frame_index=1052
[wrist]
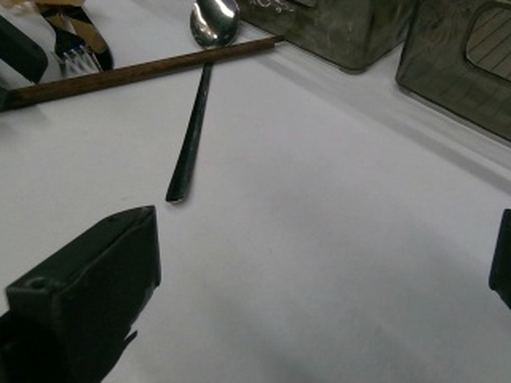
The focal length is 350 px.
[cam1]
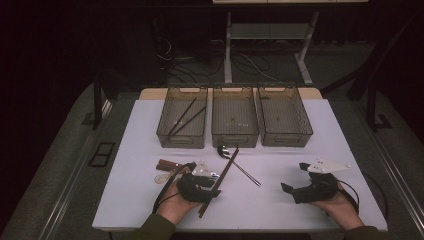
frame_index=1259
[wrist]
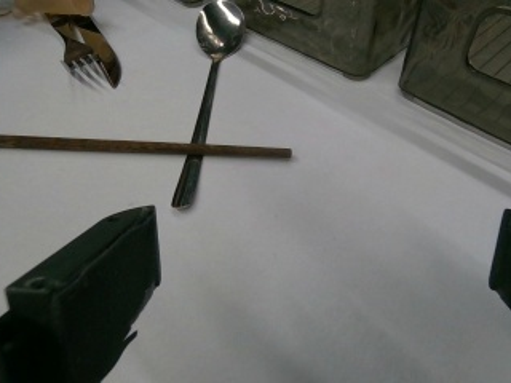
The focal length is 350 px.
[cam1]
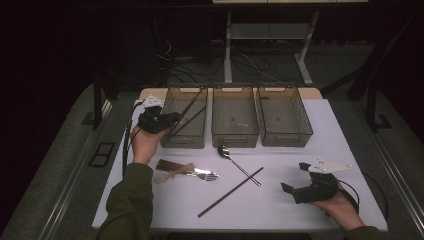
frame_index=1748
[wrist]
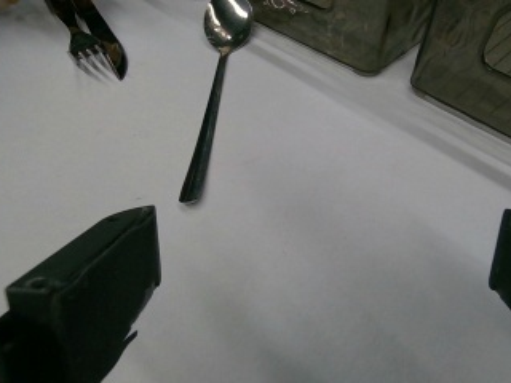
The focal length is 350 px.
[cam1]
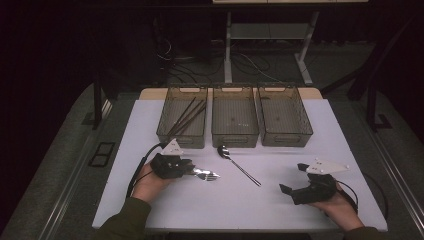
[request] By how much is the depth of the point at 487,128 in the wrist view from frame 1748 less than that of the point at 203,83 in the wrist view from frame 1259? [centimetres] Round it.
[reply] 6 centimeters
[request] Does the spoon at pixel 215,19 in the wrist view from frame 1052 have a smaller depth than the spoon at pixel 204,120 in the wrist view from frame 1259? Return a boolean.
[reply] false
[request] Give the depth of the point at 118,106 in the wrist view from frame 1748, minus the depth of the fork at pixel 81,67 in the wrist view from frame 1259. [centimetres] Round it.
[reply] -4 centimeters
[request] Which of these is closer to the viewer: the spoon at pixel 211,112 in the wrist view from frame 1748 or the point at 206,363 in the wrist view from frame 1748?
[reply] the point at 206,363 in the wrist view from frame 1748
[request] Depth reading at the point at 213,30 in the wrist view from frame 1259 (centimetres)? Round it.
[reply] 26 centimeters
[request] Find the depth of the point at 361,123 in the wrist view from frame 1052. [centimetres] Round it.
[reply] 19 centimeters
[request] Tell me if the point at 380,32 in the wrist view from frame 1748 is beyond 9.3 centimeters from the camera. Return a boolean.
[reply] true
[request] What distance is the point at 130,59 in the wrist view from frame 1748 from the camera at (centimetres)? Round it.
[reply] 26 centimeters
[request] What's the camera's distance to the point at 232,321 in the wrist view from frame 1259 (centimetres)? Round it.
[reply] 14 centimeters
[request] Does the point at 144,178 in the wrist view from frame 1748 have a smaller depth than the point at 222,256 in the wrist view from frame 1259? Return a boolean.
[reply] false
